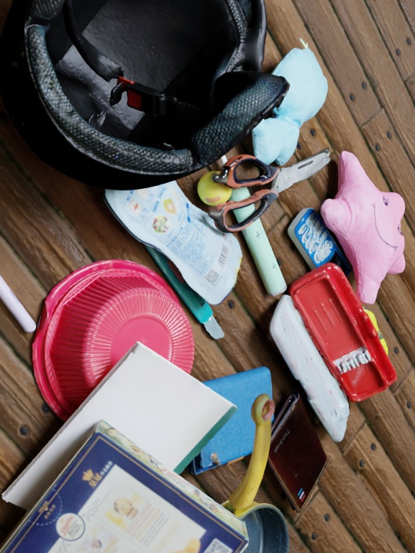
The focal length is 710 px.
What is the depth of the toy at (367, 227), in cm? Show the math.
Edge pixels: (341, 152), (398, 274)
Physical size ≈ 18.1 cm
Apparent size = sqrt((398 - 341)^2 + (274 - 152)^2) = 135 px
Distance from the camera = focal length * physical size / apparent size = 710 * 18.1 / 135 = 95.2 cm
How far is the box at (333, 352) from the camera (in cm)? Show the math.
Edge pixels: (326, 264), (339, 441)
Physical size ≈ 23.2 cm
Apparent size = sqrt((339 - 326)^2 + (441 - 264)^2) = 177 px
Distance from the camera = focal length * physical size / apparent size = 710 * 23.2 / 177 = 93.1 cm
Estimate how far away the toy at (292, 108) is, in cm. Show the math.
Edge pixels: (316, 58), (256, 156)
Physical size ≈ 14.4 cm
Apparent size = sqrt((316 - 256)^2 + (156 - 58)^2) = 115 px
Distance from the camera = focal length * physical size / apparent size = 710 * 14.4 / 115 = 88.9 cm
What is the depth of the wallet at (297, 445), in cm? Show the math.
Edge pixels: (293, 393), (300, 511)
Physical size ≈ 15.0 cm
Apparent size = sqrt((300 - 293)^2 + (511 - 393)^2) = 118 px
Distance from the camera = focal length * physical size / apparent size = 710 * 15.0 / 118 = 90.3 cm
